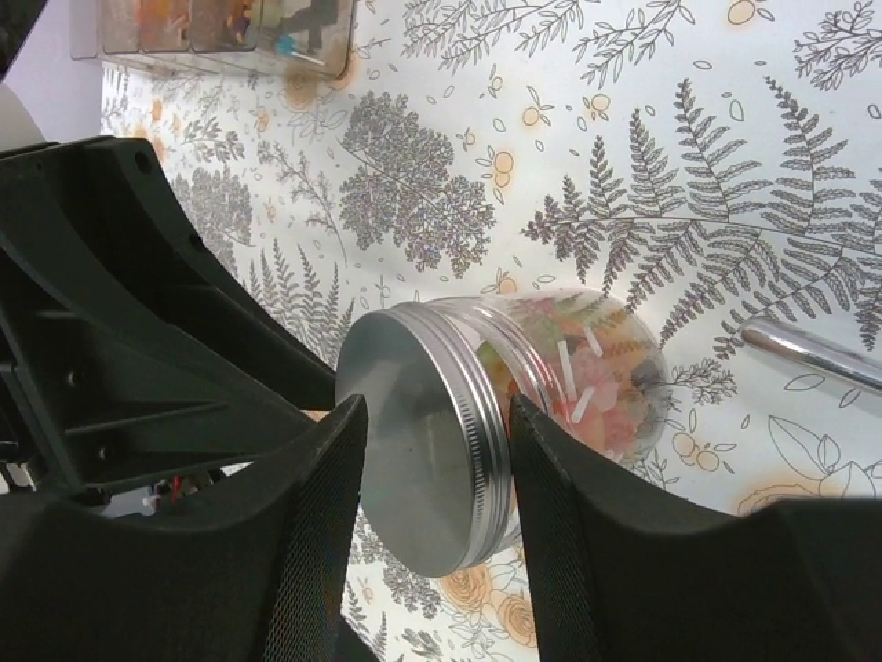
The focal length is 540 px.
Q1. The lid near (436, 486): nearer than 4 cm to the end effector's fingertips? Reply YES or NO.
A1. YES

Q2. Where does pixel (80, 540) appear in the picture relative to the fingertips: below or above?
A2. below

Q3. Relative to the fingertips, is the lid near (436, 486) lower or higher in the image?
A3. lower

